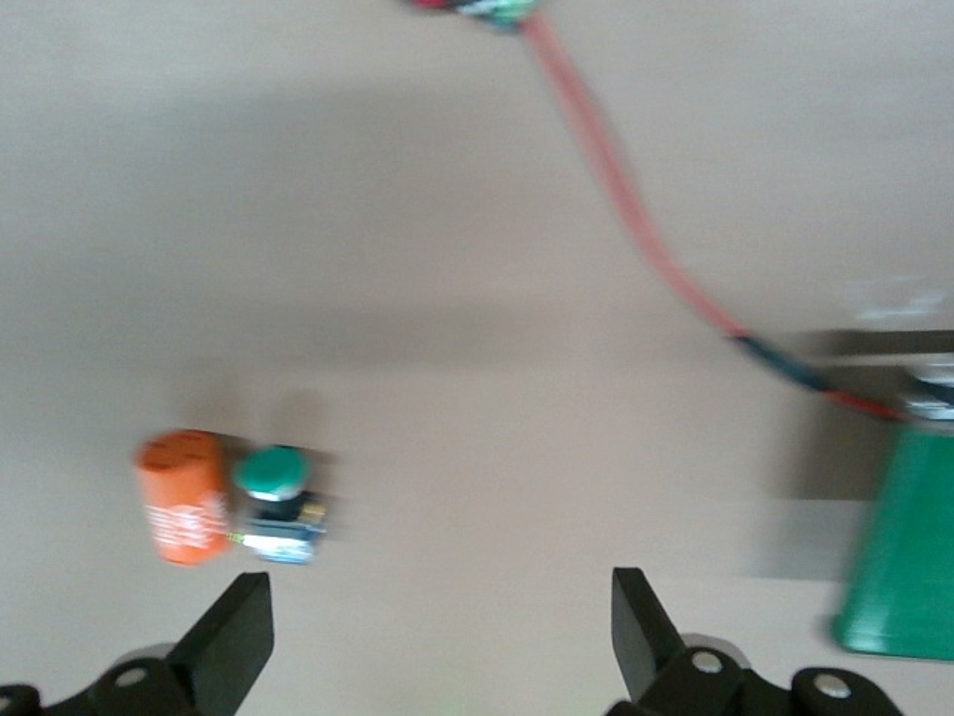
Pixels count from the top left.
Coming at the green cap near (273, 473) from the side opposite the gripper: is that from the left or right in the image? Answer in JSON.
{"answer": "left"}
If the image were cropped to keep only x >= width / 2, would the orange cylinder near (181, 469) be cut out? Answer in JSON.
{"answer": "yes"}
